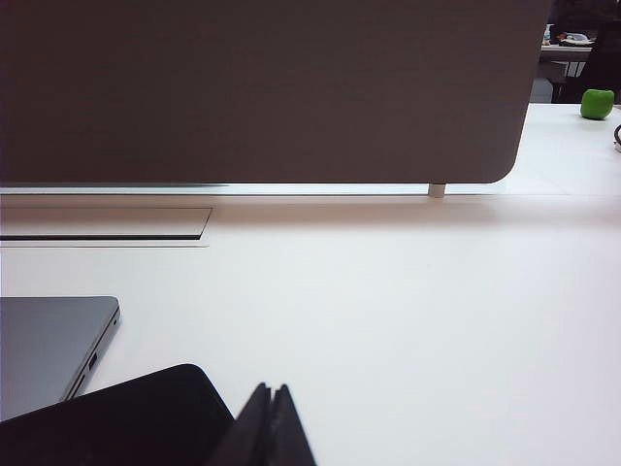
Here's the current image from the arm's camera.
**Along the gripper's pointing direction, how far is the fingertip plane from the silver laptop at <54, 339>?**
17.1 centimeters

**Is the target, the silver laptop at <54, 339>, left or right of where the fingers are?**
Left

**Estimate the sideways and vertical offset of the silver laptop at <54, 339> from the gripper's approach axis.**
Left 18.7 centimeters, then down 15.7 centimeters

